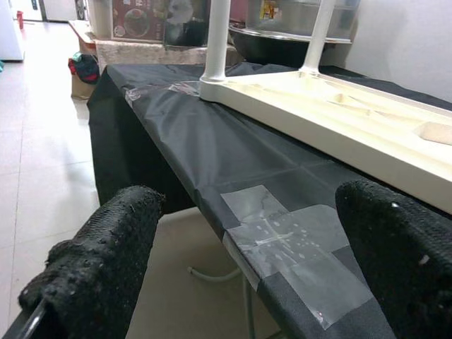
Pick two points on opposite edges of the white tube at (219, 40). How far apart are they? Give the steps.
True size: about 3.5 cm
Edge pixels: (208, 40), (227, 41)
Size in pixels = sqrt((227 - 208)^2 + (41 - 40)^2) = 19 px
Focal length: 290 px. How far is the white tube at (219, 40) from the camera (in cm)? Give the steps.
Distance from the camera = focal length * true size / size in pixels = 290 * 3.5 / 19 = 53.4 cm
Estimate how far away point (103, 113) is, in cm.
77.2
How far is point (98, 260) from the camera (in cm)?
6.1
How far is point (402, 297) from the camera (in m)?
0.068
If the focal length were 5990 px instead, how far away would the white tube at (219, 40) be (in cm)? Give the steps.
Distance from the camera = focal length * true size / size in pixels = 5990 * 3.5 / 19 = 1103.4 cm
